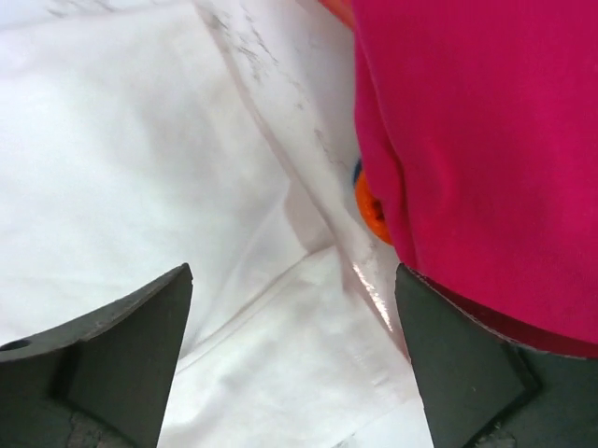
How far does the camera sit from the point at column 107, row 410? In mm, please.
84mm
How far is the point at column 108, row 236 from where the picture was taken? In mm, please.
204mm
Tell me the distance from the viewpoint to the point at column 251, row 113. In mm, please.
207mm
How far into the scene is the point at column 19, row 401, counting from the camera? In mm, please.
58mm
Is the point at column 554, row 307 located more distant from the camera compared to the point at column 290, row 69? Return a boolean.
false
